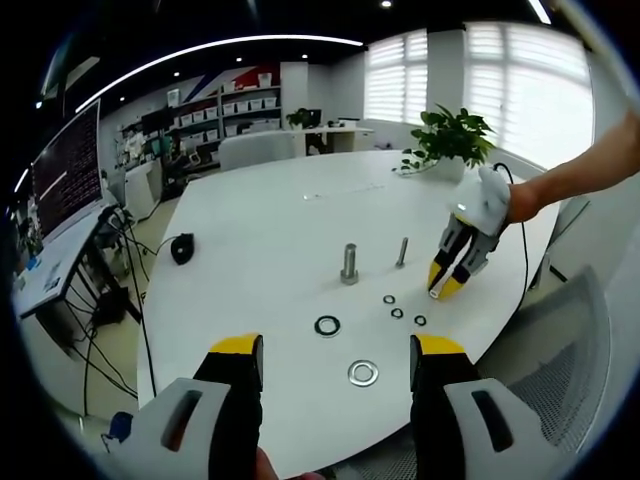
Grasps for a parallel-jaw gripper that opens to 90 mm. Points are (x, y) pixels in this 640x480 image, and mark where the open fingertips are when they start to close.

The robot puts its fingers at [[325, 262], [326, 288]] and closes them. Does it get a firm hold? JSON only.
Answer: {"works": false, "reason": "misses"}

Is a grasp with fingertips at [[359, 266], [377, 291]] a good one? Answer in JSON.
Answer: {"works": false, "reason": "misses"}

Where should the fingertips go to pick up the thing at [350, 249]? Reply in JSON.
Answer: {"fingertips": [[335, 264], [364, 261]]}

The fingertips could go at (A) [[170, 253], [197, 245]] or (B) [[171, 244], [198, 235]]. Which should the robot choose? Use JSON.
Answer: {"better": "A", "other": "off_balance"}

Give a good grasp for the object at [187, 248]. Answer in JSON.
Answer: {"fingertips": [[169, 256], [198, 246]]}

